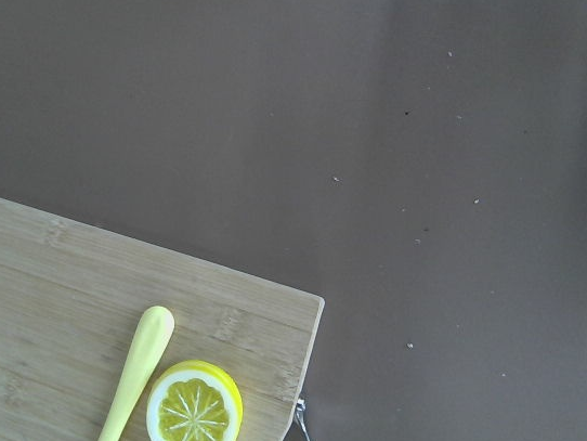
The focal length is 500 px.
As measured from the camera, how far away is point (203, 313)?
1.044 ft

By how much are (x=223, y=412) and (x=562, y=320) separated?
0.21 m

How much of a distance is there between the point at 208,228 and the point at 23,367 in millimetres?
159

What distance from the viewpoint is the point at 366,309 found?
31.6 centimetres

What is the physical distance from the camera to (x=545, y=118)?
299 millimetres

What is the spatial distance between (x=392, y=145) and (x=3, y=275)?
0.912ft

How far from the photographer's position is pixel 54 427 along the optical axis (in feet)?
1.10

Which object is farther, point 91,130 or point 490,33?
point 91,130

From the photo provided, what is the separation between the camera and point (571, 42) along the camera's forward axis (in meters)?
0.30

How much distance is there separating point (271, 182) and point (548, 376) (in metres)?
0.20

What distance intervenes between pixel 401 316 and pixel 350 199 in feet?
0.26

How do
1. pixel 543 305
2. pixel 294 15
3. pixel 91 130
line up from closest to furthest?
pixel 543 305
pixel 294 15
pixel 91 130

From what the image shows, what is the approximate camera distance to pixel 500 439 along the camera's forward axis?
30.1 cm

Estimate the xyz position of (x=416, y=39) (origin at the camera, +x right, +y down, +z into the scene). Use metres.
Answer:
(0.077, -0.113, 0.313)

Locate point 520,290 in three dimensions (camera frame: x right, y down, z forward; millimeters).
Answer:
(134, 42, 300)

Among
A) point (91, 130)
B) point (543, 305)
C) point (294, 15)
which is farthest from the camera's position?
point (91, 130)

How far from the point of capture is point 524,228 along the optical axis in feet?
0.98

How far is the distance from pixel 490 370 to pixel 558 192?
11.3cm

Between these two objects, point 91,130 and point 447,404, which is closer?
point 447,404

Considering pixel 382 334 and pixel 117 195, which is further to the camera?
pixel 117 195

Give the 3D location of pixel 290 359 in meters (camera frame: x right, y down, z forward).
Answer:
(-0.002, 0.085, 0.308)

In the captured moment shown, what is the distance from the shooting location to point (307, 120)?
0.32 m

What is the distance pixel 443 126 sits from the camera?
1.014 feet
